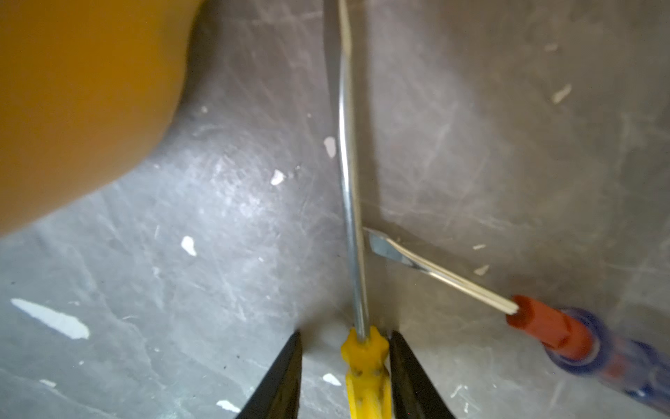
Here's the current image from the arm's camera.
If the image is given a quarter turn counterclockwise, would the yellow-handled screwdriver at [366, 370] end up below or above the orange-and-blue screwdriver at [550, 326]?
Below

Which side of the orange-and-blue screwdriver at [550, 326], left or right in the image, would need padding to protect it from a sideways knock against the yellow-handled screwdriver at [366, 370]?
Left

